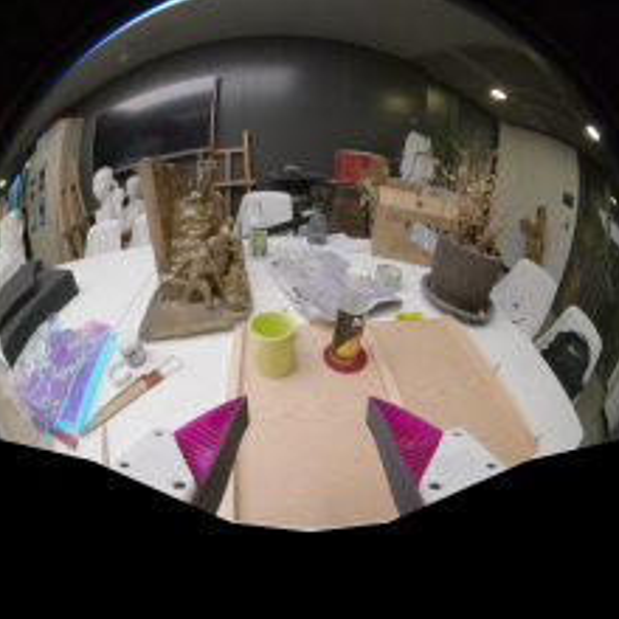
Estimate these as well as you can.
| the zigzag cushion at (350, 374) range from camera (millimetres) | not in view |
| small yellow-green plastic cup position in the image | (274, 341) |
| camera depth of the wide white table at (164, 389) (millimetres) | 377 |
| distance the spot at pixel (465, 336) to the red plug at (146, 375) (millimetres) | no red plug in view |
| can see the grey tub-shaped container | yes |
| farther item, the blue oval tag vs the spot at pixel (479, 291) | not in view |
